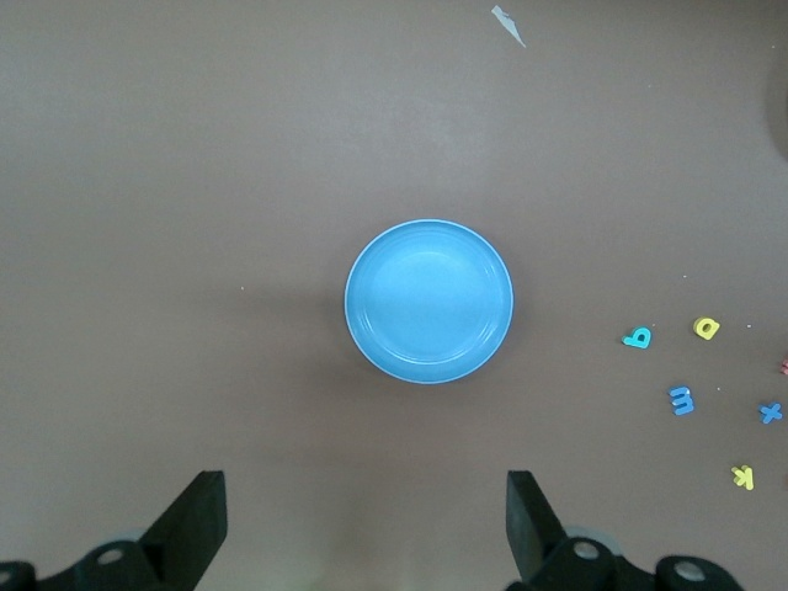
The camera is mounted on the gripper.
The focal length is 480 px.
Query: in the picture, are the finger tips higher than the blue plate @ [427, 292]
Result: no
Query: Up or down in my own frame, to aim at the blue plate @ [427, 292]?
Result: up
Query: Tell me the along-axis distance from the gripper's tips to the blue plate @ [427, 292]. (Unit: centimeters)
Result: 41.4
